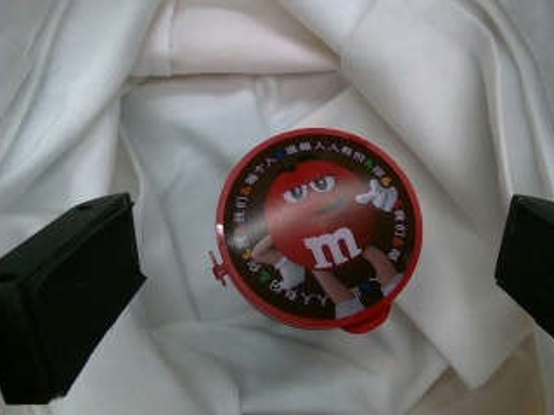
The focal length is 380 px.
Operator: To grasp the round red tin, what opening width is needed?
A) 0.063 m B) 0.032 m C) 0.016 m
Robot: A) 0.063 m
